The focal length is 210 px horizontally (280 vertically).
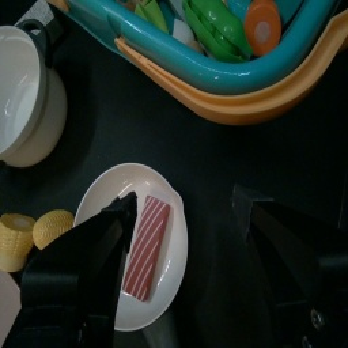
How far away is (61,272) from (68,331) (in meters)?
0.014

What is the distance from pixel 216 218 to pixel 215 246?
0.068 ft

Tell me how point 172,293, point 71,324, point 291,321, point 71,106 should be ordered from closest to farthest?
1. point 71,324
2. point 291,321
3. point 172,293
4. point 71,106

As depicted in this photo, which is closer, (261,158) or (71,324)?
(71,324)

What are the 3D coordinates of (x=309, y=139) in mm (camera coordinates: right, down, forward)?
(128, -25, 201)

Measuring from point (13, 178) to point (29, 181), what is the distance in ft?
0.092

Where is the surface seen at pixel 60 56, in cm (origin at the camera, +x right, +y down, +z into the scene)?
(-15.8, -12.3, 29.3)

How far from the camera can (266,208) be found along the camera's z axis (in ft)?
0.349

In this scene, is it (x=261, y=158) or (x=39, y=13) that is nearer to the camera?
(x=261, y=158)

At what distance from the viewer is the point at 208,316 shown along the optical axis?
7.77 inches

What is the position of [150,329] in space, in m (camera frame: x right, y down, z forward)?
(-0.023, 0.110, 0.201)

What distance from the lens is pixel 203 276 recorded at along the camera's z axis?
0.204 metres

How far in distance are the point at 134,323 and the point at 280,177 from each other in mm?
172

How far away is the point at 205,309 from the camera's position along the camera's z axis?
19.9cm

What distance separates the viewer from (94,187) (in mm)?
220

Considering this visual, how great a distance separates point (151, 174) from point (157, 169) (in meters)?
0.019

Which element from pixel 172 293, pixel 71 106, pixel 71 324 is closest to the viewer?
pixel 71 324

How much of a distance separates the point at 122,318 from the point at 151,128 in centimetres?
15.0

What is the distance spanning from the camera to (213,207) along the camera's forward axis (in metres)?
0.212

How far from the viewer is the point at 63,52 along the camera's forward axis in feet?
0.964

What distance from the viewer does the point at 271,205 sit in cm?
11.0

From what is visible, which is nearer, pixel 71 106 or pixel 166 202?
pixel 166 202

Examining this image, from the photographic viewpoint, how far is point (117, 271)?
4.41 inches
